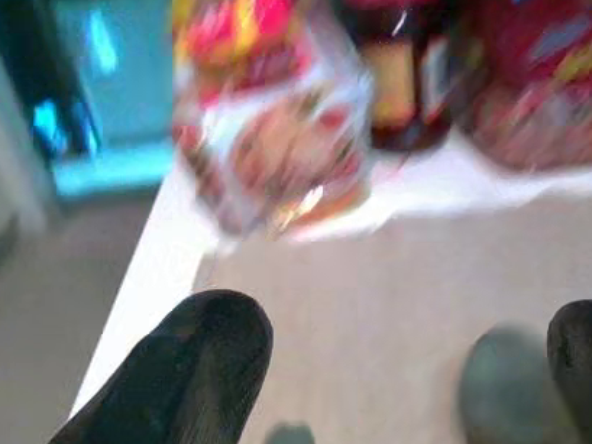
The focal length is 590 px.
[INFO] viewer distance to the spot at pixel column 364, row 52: 36.3 cm
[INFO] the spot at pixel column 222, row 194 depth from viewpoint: 30.6 cm
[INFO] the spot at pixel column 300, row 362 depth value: 22.5 cm
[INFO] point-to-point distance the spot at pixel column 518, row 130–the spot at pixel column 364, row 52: 10.5 cm
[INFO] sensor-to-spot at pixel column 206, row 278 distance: 29.0 cm
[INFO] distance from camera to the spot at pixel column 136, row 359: 7.5 cm
